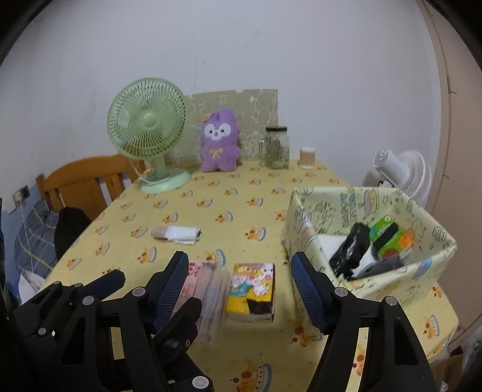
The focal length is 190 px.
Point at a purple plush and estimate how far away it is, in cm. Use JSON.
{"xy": [220, 142], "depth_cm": 57.1}
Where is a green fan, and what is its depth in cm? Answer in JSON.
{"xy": [148, 133], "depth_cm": 38.5}
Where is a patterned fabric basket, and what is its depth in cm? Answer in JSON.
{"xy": [346, 205], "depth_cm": 23.0}
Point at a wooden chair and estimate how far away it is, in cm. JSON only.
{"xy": [81, 181], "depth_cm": 69.1}
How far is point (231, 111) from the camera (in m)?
0.595
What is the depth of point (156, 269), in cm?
25.1
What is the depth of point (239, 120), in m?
0.633
